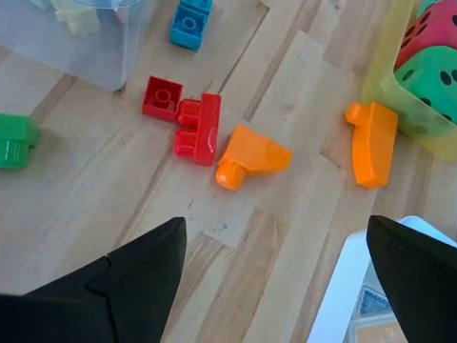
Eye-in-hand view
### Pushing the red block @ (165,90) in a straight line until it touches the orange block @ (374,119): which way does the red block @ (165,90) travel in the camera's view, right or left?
right

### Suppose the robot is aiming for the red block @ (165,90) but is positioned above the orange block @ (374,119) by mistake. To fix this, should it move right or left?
left

